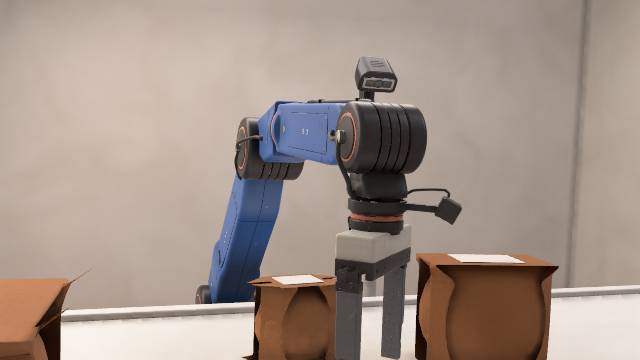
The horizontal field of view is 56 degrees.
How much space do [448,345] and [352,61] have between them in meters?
2.273

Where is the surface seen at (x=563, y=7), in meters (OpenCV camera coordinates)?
(1.371, -0.971, 3.362)

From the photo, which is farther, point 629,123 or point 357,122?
point 629,123

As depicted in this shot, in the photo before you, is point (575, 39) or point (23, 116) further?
point (575, 39)

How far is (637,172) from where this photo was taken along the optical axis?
3.050 metres

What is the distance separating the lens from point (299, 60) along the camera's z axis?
2898 millimetres

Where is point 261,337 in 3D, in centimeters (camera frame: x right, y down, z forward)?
(-8.5, 22.8, 86.5)

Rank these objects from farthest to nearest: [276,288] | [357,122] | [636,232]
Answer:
1. [636,232]
2. [276,288]
3. [357,122]

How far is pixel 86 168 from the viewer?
262.5cm

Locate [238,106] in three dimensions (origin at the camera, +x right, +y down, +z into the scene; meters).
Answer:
(-0.385, -0.347, 2.819)

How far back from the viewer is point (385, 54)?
9.969ft

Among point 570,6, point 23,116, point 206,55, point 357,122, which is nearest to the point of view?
point 357,122

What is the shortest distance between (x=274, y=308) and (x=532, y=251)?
2.856 m

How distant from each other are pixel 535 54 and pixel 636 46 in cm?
49.7

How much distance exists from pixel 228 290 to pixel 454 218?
0.845 meters

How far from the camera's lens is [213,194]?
2.808m

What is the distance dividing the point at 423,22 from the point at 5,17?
1.949 metres

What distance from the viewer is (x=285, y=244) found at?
2.935 meters

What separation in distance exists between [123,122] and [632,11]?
8.572 feet

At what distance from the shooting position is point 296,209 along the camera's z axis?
9.651 ft

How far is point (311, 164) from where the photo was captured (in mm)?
2951

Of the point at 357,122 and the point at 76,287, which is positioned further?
the point at 76,287

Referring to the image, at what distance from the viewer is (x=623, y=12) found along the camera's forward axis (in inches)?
124.34
